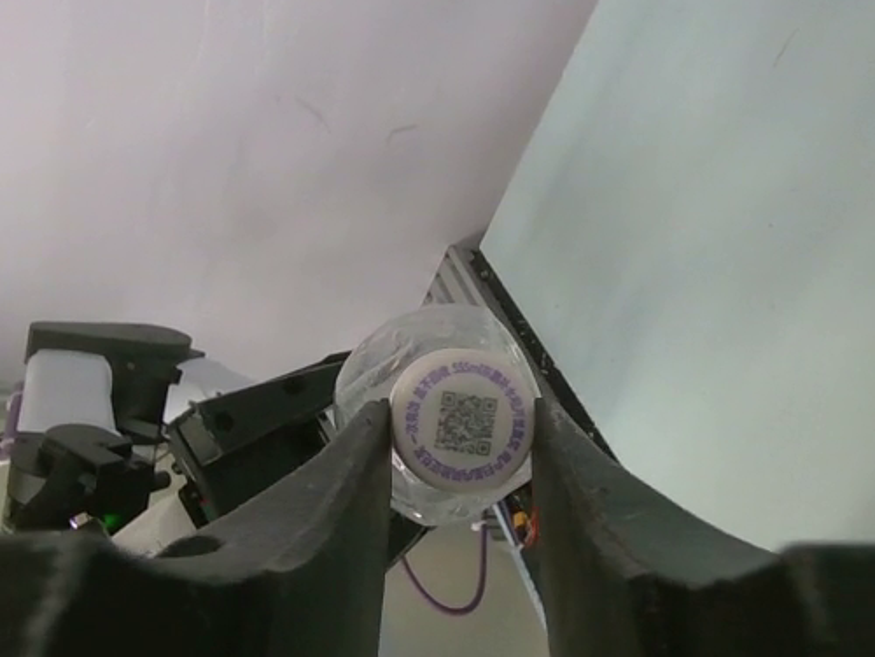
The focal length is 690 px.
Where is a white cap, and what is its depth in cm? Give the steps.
Position in the image: (464, 402)
Endpoints: (463, 349), (463, 491)
Apparent size = 491 - 349 = 142 px
Physical size ≈ 2.9 cm
Distance from the camera = focal length × physical size / apparent size = 690 × 2.9 / 142 = 14.1 cm
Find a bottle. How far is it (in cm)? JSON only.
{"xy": [452, 370], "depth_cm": 14.0}
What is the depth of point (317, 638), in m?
0.074
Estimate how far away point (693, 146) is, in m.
0.527
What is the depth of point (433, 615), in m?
0.769
